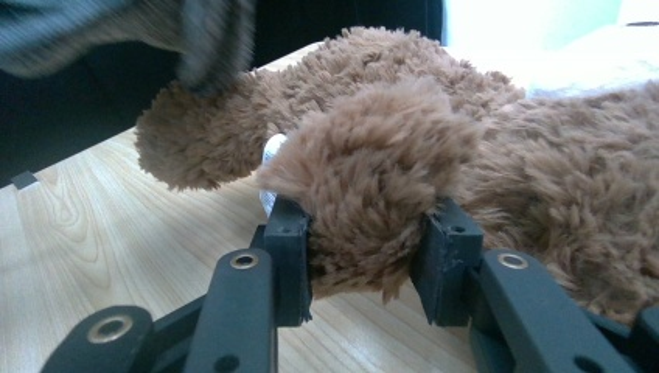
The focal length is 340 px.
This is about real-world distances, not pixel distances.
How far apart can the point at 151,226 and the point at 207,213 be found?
5.0 cm

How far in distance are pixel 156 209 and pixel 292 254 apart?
0.895 ft

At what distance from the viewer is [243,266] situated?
0.065 metres

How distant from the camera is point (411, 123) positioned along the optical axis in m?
0.084

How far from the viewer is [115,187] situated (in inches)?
13.96

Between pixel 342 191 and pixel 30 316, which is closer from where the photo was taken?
pixel 342 191

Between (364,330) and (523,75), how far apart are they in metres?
0.342

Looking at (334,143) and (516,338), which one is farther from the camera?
(334,143)

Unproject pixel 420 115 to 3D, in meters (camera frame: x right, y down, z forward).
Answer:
(0.023, -0.018, 0.085)

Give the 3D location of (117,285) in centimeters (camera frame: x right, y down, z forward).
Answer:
(-14.8, 6.9, 23.5)

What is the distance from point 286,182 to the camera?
86 mm

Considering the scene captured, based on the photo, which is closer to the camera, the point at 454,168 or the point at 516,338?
the point at 516,338

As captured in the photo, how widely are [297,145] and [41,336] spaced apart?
239 millimetres

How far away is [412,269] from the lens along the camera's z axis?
0.088 metres

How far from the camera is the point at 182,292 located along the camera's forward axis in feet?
0.713

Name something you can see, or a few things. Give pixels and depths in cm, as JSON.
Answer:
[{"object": "paw", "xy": [372, 170], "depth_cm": 8.2}]

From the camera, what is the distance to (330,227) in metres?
0.082

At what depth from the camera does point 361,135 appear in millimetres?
82
